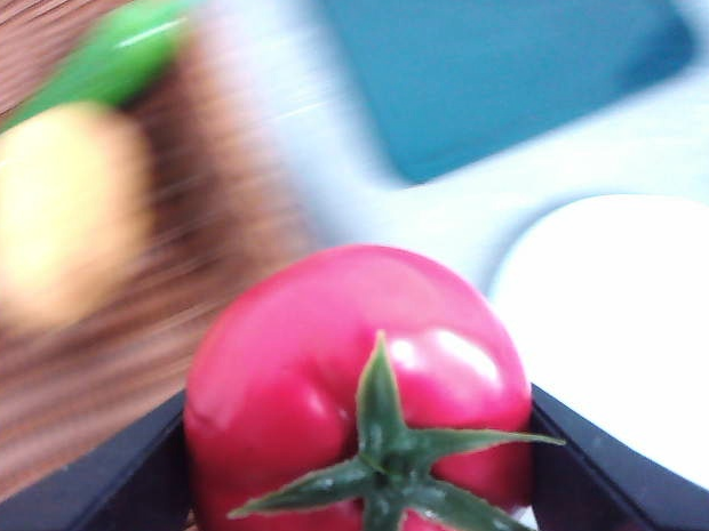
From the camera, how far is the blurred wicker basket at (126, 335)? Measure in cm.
Estimated at 26.1 centimetres.

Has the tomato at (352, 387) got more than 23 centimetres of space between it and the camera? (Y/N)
N

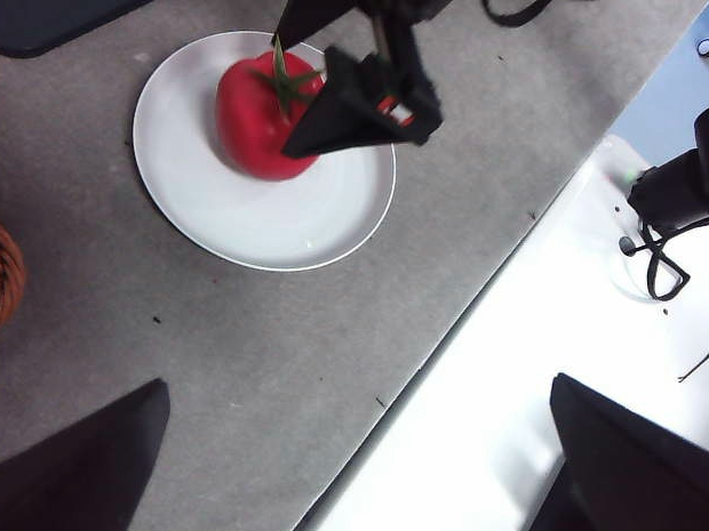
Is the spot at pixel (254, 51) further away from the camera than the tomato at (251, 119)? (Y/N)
Y

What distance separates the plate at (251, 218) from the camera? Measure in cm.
I'd say 36.5 centimetres.

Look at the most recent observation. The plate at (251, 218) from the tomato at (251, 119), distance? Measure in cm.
About 7.2 centimetres.

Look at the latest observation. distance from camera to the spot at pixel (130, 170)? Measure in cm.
34.8 centimetres, roughly.

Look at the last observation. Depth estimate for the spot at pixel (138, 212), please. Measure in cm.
The spot at pixel (138, 212) sits about 34.3 centimetres away.

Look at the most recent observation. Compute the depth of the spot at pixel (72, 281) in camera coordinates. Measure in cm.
The camera is 31.8 centimetres from the spot at pixel (72, 281).

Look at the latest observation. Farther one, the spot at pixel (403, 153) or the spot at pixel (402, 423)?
The spot at pixel (403, 153) is further away.

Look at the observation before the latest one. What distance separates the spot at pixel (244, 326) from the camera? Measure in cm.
Roughly 10.2 centimetres.

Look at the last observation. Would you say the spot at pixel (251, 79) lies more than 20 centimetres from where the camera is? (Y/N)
Y

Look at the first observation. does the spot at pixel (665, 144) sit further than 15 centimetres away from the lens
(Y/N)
Y

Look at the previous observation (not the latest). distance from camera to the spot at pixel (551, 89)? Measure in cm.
33.9 centimetres.

